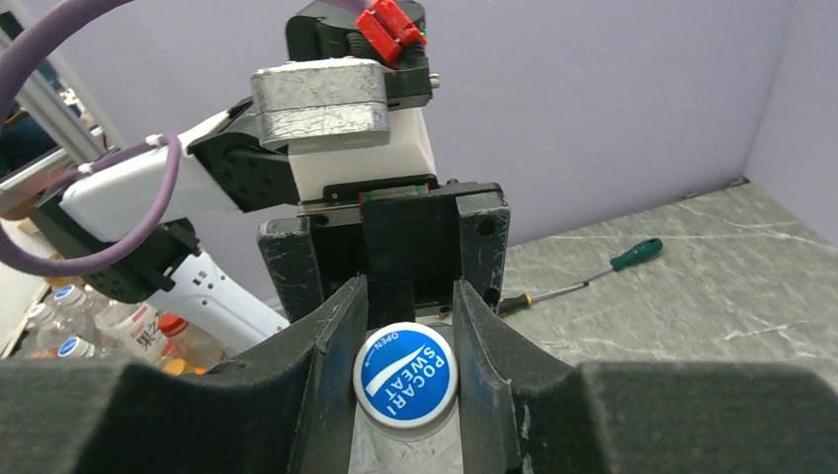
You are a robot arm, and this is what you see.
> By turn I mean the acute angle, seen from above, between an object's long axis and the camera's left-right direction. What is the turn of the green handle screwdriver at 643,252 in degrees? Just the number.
12
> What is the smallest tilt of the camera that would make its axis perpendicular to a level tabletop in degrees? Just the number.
51
